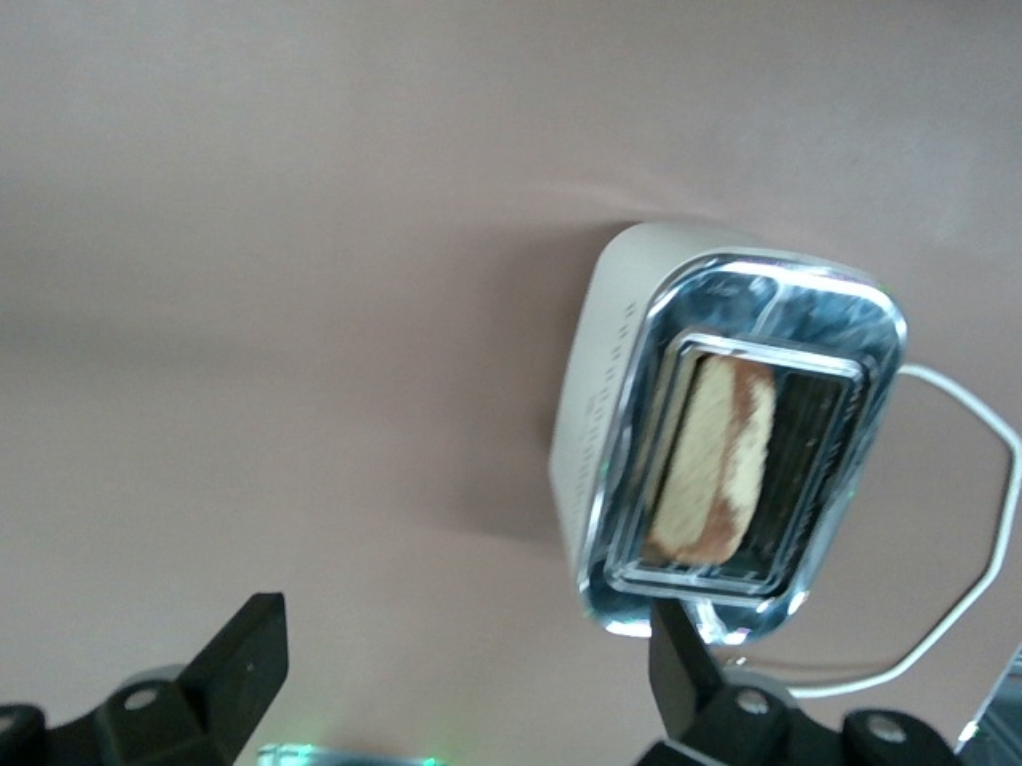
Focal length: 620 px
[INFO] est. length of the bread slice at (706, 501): 0.112m
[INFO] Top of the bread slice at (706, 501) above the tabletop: 0.228m
